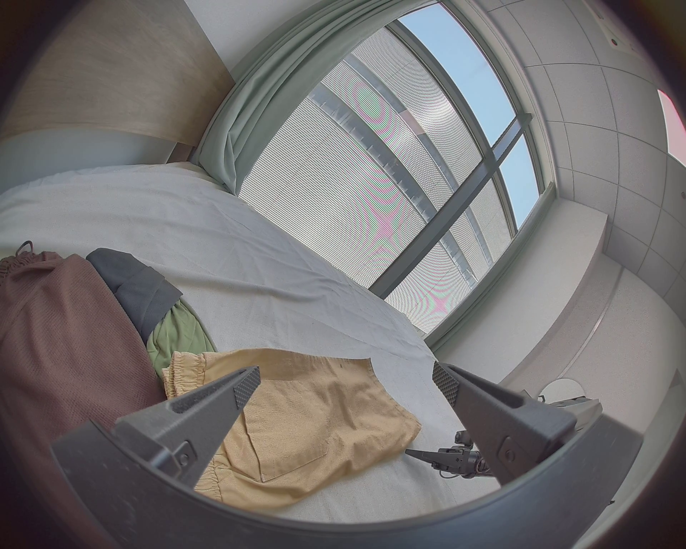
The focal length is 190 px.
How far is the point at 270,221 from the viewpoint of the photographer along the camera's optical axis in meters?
0.983

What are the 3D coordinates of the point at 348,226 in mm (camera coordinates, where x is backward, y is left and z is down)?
(-1275, -38, -338)

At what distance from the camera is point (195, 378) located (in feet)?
0.441

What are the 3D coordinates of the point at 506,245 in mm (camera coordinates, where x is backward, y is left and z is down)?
(-1783, -2002, -366)

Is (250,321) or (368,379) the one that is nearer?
(250,321)

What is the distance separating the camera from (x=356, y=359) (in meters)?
0.463

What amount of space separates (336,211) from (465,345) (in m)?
1.888

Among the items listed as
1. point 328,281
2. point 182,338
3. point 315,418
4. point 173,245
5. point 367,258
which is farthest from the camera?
point 367,258

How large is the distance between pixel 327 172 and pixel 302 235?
1.417ft

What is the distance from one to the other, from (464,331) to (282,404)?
7.124ft

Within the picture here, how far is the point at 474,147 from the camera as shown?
1223 mm

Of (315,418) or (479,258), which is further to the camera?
(479,258)

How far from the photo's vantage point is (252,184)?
3.108 ft

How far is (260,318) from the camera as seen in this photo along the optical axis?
363 millimetres

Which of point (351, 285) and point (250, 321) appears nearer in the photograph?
point (250, 321)

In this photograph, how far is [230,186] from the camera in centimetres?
80.5

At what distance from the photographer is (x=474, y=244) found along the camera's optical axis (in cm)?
160.8

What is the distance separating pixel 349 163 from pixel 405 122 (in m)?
0.521

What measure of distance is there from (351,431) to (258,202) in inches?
45.38

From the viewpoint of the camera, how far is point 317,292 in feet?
2.239

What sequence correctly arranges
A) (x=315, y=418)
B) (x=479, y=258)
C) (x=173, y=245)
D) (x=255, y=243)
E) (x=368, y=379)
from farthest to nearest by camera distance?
(x=479, y=258) → (x=255, y=243) → (x=368, y=379) → (x=173, y=245) → (x=315, y=418)

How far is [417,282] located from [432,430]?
1313 mm

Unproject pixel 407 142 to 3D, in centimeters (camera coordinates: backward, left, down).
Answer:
(-109.0, -45.2, -93.0)
